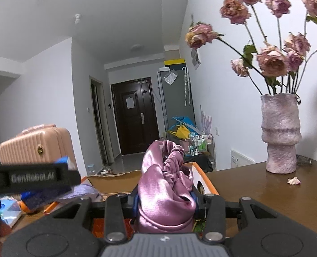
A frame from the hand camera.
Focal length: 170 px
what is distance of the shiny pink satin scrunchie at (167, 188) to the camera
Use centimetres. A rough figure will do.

10

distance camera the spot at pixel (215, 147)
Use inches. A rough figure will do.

76

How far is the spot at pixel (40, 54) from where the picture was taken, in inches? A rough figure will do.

98

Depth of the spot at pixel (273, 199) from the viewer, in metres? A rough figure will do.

0.29

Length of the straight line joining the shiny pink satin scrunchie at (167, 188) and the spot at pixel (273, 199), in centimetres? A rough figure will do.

34

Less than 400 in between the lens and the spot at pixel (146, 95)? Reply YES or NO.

YES

